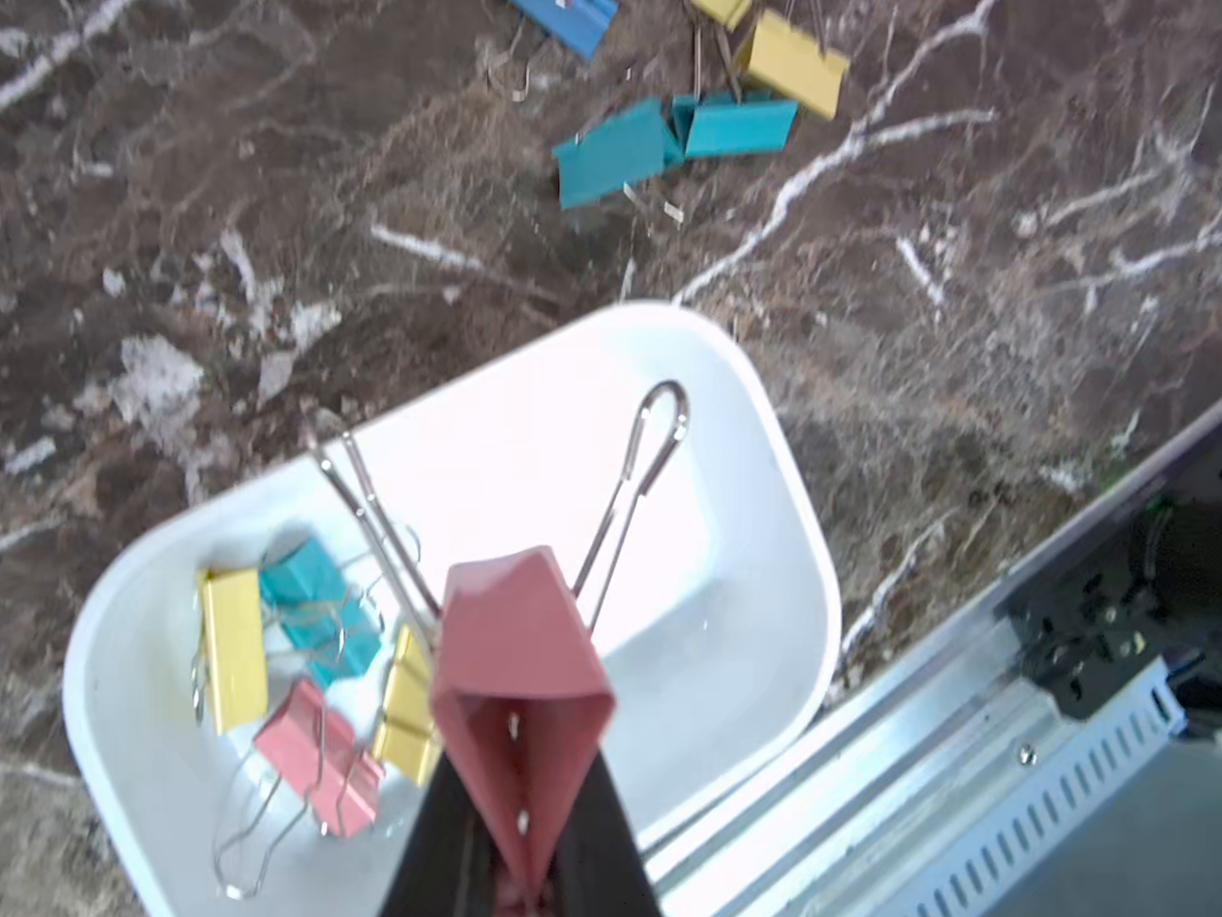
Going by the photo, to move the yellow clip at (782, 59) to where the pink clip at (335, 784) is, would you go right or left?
left
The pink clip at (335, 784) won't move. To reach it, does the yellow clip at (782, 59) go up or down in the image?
down
